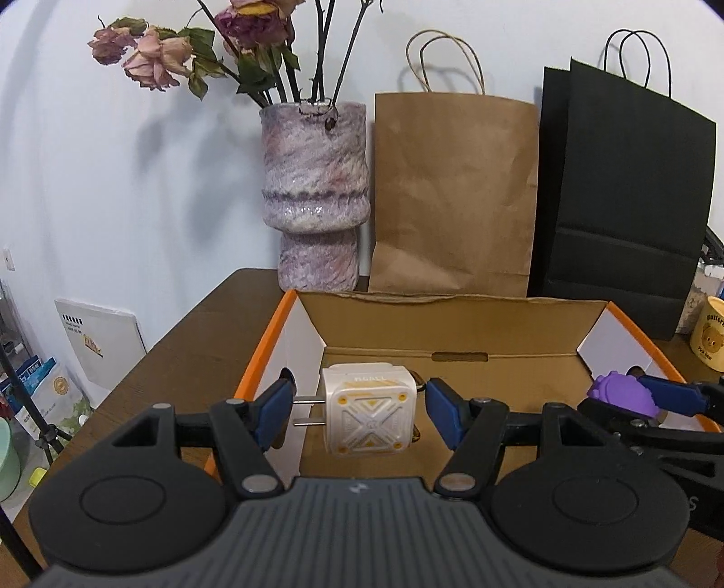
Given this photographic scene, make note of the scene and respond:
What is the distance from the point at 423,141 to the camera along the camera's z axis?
14.51 inches

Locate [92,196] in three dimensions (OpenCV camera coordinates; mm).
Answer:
(-592, -233, 546)

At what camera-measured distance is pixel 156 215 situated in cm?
54.2

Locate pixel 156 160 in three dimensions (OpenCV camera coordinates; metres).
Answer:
(-0.368, -0.254, 0.490)

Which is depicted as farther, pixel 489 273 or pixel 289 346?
pixel 489 273

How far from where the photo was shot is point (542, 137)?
349 mm

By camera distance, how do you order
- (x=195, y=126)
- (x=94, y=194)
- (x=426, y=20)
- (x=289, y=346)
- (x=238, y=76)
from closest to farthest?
(x=289, y=346) → (x=238, y=76) → (x=426, y=20) → (x=195, y=126) → (x=94, y=194)

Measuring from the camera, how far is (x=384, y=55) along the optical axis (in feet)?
1.192

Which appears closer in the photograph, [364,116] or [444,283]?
[364,116]

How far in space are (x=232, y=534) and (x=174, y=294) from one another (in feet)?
2.249

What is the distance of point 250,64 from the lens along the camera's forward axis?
295 millimetres

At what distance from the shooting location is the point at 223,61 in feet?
1.050

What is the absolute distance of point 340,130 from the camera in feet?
1.072

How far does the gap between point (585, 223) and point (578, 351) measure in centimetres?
14.5

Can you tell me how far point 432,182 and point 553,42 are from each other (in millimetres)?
289

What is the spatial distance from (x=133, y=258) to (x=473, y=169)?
666 mm

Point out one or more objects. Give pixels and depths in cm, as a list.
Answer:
- black paper bag [629,199]: 28.8 cm
- brown paper bag [453,190]: 37.5 cm
- mottled purple vase [317,195]: 34.8 cm
- brown table [190,348]: 33.3 cm
- open cardboard box [453,312]: 30.5 cm

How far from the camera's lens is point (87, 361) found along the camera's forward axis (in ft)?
2.703
